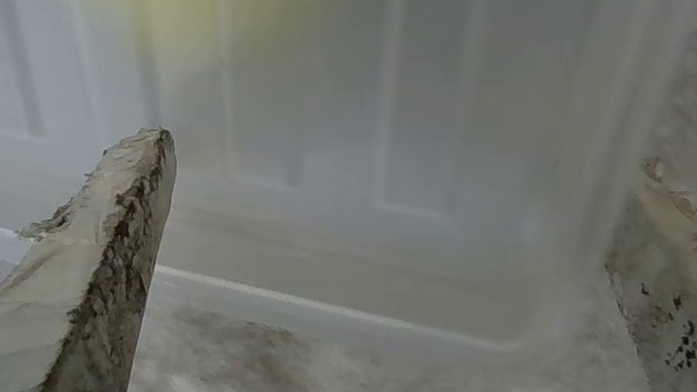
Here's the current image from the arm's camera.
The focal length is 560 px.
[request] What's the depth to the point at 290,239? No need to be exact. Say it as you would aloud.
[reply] two hundred twenty-two millimetres
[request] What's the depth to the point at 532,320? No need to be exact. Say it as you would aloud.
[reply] two hundred twenty-three millimetres
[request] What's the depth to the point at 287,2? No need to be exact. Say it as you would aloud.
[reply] one hundred eighty-four millimetres
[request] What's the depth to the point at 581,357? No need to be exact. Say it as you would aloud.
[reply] two hundred forty millimetres
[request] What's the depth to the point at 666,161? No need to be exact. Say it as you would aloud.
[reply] one hundred eighty-three millimetres
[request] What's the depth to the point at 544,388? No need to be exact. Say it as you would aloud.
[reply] two hundred fifty-seven millimetres
